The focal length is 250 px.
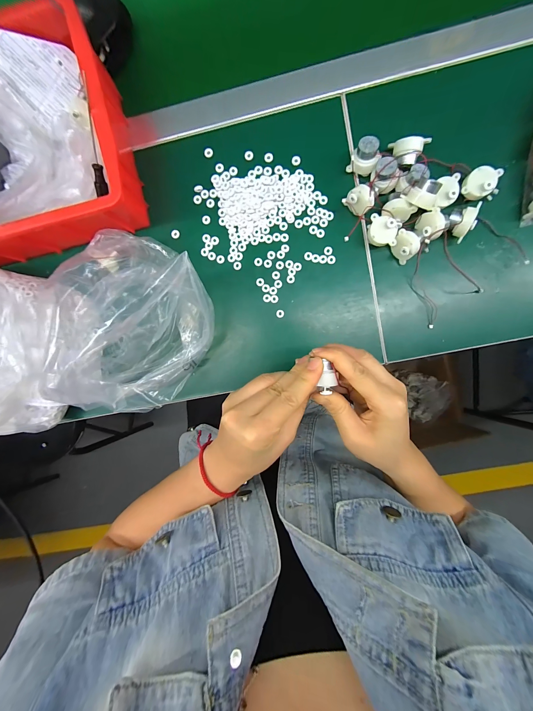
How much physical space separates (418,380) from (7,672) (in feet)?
3.42

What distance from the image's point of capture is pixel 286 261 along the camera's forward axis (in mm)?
341

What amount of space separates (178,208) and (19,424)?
1.189ft

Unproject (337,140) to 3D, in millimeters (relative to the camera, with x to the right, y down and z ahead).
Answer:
(92, -276, 326)

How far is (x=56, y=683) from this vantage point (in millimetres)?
162

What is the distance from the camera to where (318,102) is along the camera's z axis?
12.69 inches

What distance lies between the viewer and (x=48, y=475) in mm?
1133

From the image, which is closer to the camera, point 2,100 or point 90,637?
point 90,637

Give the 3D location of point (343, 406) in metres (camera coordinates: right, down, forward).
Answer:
(0.072, 0.048, 0.236)

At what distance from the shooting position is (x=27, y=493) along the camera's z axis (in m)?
1.12

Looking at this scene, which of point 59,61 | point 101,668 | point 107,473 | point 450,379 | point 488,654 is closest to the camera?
point 488,654

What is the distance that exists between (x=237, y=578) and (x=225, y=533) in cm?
3.5

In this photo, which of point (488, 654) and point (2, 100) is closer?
point (488, 654)

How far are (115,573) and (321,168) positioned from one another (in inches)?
19.42

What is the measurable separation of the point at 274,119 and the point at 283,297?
226mm

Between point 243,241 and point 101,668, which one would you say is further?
point 243,241

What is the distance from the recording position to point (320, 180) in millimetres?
329

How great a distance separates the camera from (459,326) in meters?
0.34

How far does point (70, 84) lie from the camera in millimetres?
292

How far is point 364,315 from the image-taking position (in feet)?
1.13

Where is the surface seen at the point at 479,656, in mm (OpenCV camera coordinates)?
(119, 168, 142)

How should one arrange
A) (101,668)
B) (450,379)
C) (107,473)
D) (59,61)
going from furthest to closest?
(107,473)
(450,379)
(59,61)
(101,668)

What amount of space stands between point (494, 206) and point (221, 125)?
36.7 centimetres
